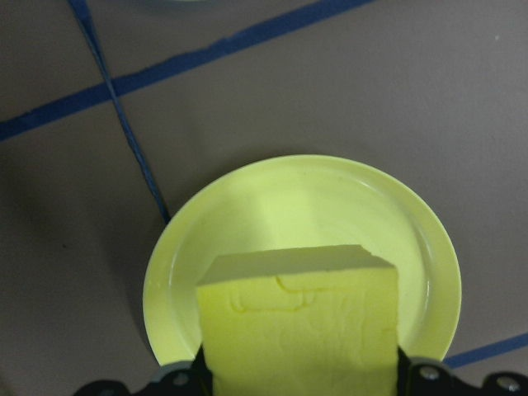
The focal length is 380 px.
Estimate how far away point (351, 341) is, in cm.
11.7
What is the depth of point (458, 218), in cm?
24.3
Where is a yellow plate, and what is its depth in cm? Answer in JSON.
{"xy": [292, 201], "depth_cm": 23.2}
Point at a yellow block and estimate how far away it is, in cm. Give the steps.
Position in the image: (299, 322)
Edges: (200, 320), (396, 320)
Size in pixels = 396 − 200 = 196 px
Real size ≈ 5.9 cm
Depth = focal length × real size / size in pixels = 380 × 5.9 / 196 = 11.4 cm
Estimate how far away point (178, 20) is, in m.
0.209
